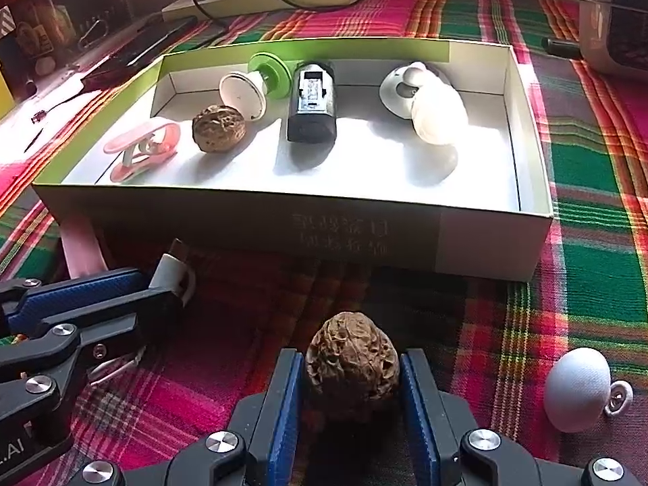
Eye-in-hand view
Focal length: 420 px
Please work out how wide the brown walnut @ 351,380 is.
1.0 inches.
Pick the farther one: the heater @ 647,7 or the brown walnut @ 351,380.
The heater.
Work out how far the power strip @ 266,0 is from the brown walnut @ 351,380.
17.9 inches.
